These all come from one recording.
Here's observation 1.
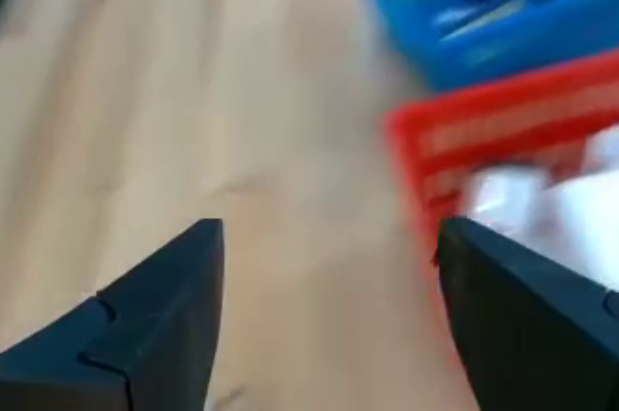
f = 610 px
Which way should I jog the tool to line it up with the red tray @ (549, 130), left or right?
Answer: right
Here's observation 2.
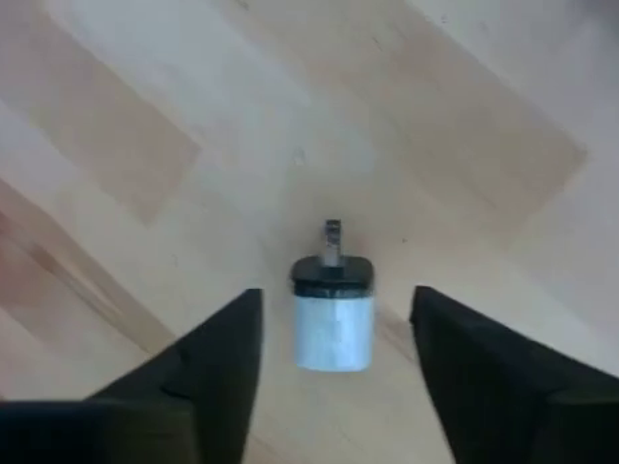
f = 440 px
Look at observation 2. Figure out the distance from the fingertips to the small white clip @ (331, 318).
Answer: 3.7 centimeters
